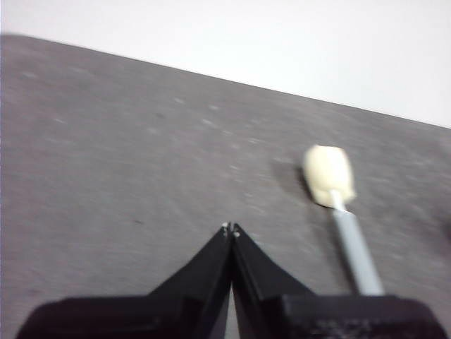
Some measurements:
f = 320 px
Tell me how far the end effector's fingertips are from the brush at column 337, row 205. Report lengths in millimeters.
277

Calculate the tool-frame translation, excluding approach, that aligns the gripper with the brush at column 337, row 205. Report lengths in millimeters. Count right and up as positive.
[126, -100]

